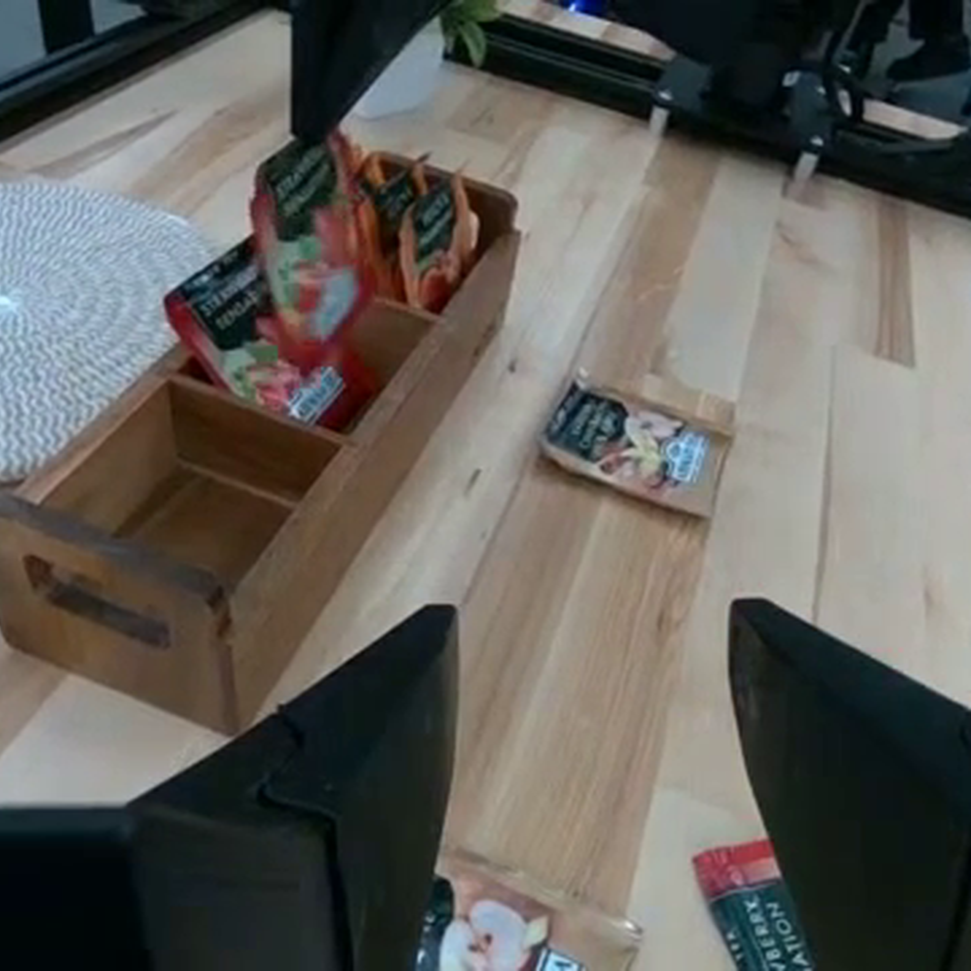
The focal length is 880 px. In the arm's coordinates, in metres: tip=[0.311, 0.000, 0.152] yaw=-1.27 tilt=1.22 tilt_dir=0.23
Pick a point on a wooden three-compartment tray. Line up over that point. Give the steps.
Wooden three-compartment tray: at (176, 616)
Going straight down, the gripper lands: below the picture
Gap right in the picture ~ -0.079 m
Gap up in the picture ~ 0.078 m
Picture right, in the arm's axes = (cos(yaw), sin(yaw)) = (cos(-1.27), sin(-1.27)) = (0.296, -0.955)
Picture up, in the arm's axes = (-sin(yaw), cos(yaw)) = (0.955, 0.296)
Move = gap right * picture right + gap up * picture up = -0.079 * (0.296, -0.955) + 0.078 * (0.955, 0.296) = (0.051, 0.099) m
New position = tip + move = (0.311, 0.000) + (0.051, 0.099) = (0.362, 0.099) m
Length of the move = sqrt(0.051**2 + 0.099**2) = 0.111 m
Lined up before the move (within 0.02 m)? 0.111 >= 0.02, so no
